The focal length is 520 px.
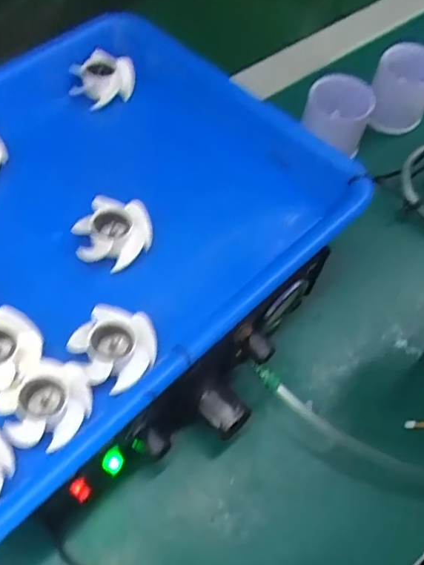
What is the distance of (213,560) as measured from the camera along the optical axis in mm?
295

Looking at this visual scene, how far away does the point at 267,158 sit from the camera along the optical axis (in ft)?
1.189

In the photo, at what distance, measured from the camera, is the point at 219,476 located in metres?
0.320

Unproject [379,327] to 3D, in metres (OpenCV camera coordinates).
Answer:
(0.124, 0.034, 0.390)

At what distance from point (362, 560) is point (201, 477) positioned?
108mm

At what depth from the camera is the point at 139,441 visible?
28.5cm

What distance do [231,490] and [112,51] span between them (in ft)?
1.061

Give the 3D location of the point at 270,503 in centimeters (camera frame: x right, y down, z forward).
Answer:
(3.7, 13.8, 31.7)

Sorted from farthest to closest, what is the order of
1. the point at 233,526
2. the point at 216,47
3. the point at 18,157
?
the point at 216,47 > the point at 18,157 > the point at 233,526

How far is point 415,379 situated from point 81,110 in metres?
0.310

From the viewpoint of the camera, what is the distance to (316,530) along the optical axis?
31.2 centimetres

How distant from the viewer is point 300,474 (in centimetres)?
32.5

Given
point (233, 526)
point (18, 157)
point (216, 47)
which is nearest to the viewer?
point (233, 526)

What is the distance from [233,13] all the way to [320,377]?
881mm

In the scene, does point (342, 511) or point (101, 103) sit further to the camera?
point (101, 103)

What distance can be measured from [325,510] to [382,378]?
0.335ft

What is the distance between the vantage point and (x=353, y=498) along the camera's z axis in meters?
0.322

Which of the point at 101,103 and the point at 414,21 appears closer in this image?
the point at 101,103

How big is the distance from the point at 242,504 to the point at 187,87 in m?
0.287

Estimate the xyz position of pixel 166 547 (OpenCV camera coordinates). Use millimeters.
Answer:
(-27, 156, 294)

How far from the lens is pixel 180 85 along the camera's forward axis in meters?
0.384

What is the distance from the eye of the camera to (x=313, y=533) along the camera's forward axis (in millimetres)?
311
